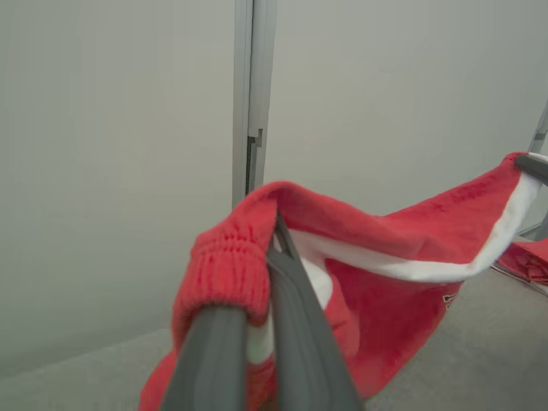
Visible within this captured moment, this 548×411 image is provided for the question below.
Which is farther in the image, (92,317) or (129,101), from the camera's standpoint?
(92,317)

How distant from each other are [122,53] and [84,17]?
47mm

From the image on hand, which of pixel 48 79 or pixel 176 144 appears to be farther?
pixel 176 144

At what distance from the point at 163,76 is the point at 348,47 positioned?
11.66 inches

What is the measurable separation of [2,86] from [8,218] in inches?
5.86

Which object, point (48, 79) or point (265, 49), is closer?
point (48, 79)

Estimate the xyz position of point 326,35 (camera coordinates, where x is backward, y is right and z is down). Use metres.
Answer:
(-0.424, 0.082, -0.262)

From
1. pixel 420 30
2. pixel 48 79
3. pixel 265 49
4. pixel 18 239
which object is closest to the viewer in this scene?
pixel 48 79

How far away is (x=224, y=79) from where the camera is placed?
0.384m

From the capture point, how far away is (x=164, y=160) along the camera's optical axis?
38.0cm

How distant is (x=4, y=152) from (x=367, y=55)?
52.8 centimetres

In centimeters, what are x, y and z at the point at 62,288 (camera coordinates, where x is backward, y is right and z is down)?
(-37.6, -29.0, 11.4)

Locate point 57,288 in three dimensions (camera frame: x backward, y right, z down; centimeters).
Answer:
(-37.3, -29.5, 11.4)

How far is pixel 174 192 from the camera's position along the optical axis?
40.6 centimetres

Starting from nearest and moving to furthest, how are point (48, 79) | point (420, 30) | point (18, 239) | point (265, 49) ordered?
1. point (48, 79)
2. point (18, 239)
3. point (265, 49)
4. point (420, 30)

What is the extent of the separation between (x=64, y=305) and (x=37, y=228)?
0.415ft

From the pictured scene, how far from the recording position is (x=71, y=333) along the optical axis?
0.408 m

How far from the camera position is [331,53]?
0.440m

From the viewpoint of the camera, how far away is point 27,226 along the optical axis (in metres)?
0.326

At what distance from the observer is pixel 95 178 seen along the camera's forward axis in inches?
13.55

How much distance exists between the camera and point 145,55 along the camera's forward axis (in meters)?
0.321

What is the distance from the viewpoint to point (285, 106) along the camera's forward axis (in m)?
0.451

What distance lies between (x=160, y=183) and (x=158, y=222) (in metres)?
0.060
